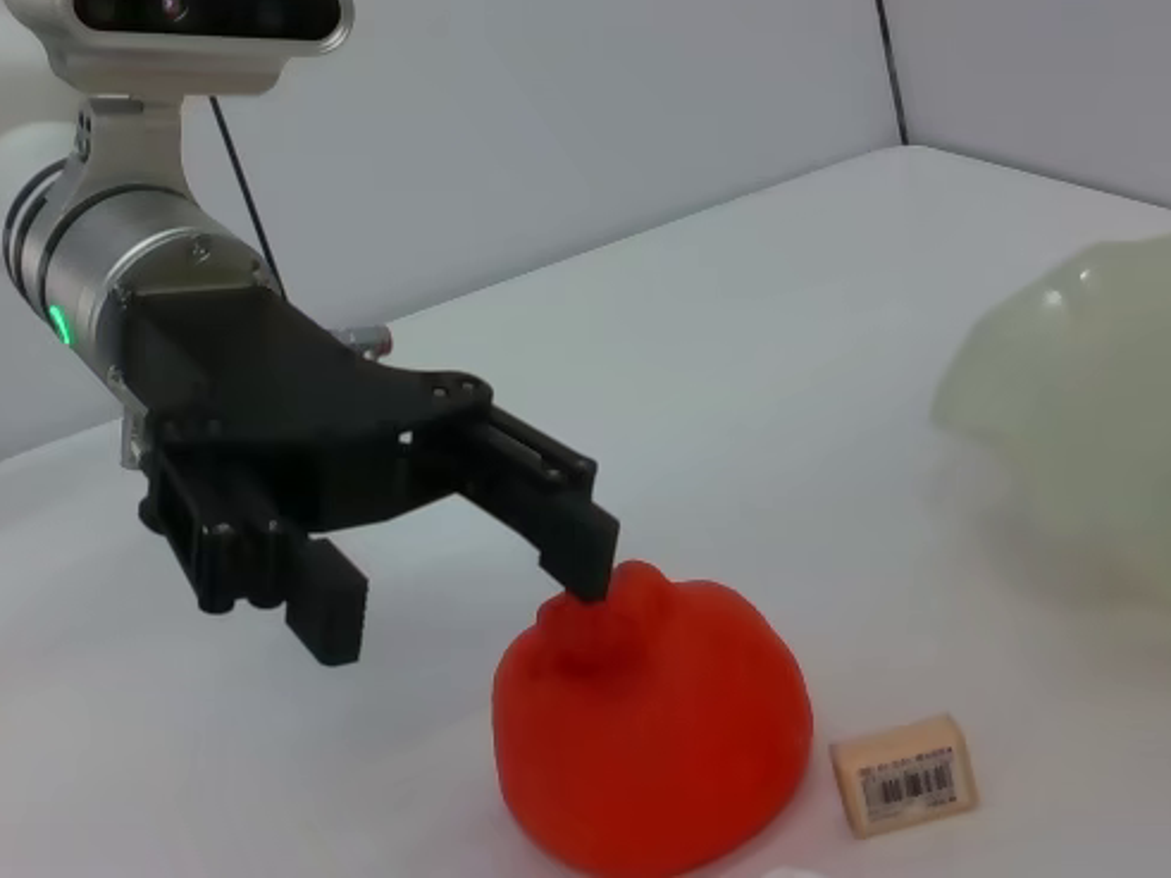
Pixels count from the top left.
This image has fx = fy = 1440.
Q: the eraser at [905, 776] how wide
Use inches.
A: about 1.3 inches
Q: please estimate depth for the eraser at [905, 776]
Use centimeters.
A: about 35.5 centimeters
